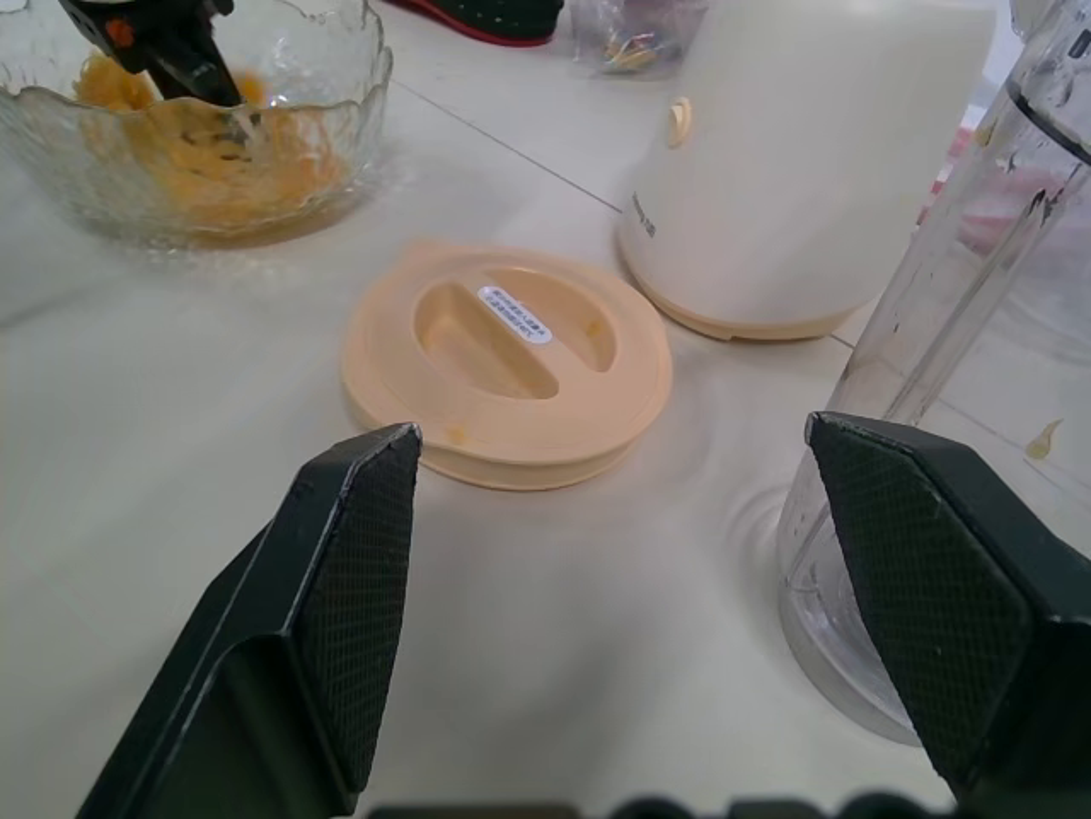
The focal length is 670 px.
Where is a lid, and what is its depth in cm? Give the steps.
Pixel: (529, 359)
Edge pixels: (347, 331), (663, 404)
Size in the image = √((663 − 347)² + (404 − 331)²) = 324 px
Real size ≈ 12.6 cm
Distance from the camera = focal length × real size ÷ size in the image = 670 × 12.6 ÷ 324 = 26.1 cm
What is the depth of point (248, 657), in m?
0.057
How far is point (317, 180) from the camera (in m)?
0.319
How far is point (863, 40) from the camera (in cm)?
24.9
